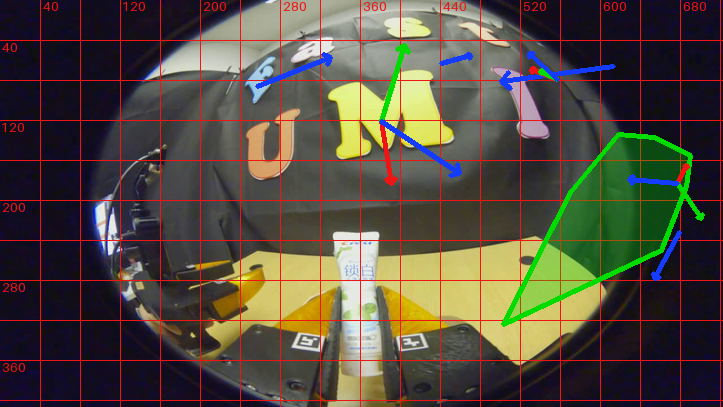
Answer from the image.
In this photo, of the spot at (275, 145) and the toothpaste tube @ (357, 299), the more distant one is the spot at (275, 145).
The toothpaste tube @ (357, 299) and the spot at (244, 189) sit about 85.6 cm from each other.
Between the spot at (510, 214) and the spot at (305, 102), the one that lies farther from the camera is the spot at (305, 102).
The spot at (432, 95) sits 41.7 cm from the camera.
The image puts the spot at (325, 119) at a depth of 55.9 cm.
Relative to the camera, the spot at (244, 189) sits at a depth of 73.1 cm.
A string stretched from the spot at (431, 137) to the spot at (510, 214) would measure 35.8 cm.
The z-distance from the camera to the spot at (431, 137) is 44.9 cm.
